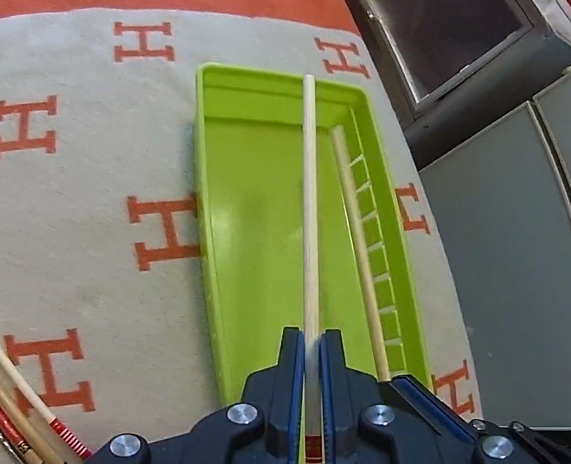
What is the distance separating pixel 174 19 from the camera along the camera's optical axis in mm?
259

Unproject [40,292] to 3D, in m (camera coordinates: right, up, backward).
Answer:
(-0.133, -0.032, -0.174)

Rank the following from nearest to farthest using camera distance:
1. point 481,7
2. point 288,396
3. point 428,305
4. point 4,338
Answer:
1. point 288,396
2. point 4,338
3. point 428,305
4. point 481,7

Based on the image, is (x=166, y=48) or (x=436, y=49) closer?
(x=166, y=48)

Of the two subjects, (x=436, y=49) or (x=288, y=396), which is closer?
(x=288, y=396)

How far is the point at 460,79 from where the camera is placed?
58.0 cm

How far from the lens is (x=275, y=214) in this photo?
0.240 m

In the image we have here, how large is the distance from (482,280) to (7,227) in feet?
2.216

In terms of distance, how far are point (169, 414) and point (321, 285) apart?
0.397ft

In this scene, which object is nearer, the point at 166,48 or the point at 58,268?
the point at 58,268

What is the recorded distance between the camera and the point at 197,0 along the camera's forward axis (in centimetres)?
27.4

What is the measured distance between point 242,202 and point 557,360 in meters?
0.561

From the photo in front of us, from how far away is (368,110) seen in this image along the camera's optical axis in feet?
0.794

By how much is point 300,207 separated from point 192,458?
0.195 m

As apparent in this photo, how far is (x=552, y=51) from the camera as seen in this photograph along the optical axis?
17.60 inches

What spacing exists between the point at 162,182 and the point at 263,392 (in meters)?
0.162

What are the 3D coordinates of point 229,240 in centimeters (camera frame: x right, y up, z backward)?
(-3.3, -0.5, -22.3)

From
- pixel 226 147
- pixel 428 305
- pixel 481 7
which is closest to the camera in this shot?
pixel 226 147

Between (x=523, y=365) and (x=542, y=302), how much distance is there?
0.399ft

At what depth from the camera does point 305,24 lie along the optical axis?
0.313m

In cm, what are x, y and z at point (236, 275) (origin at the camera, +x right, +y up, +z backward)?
(-2.8, -2.5, -21.8)

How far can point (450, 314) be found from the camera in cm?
27.4

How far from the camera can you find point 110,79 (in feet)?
0.738
